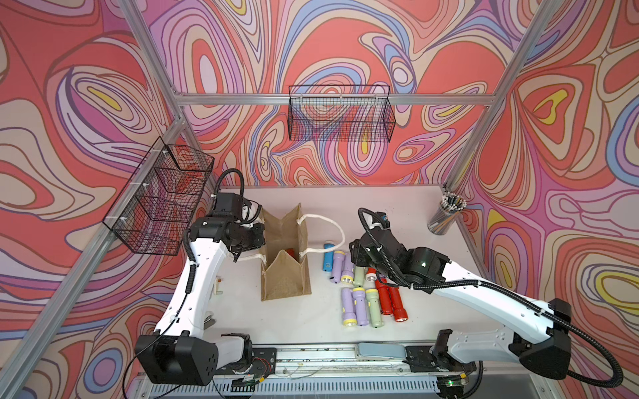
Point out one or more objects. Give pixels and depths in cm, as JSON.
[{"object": "blue flashlight", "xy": [328, 263], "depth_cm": 93.3}, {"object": "brown burlap tote bag", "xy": [285, 270], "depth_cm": 78.1}, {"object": "red white flashlight", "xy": [369, 282], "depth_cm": 90.4}, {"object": "black corrugated cable", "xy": [618, 383], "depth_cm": 37.1}, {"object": "aluminium frame post", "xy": [184, 116], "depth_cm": 94.6}, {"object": "red flashlight", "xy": [384, 293], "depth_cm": 85.5}]
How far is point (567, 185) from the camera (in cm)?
66.1
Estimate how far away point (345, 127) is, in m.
1.030
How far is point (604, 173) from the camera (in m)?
0.571
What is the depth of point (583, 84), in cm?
62.0
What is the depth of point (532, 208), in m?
0.767
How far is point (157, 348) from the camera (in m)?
0.412
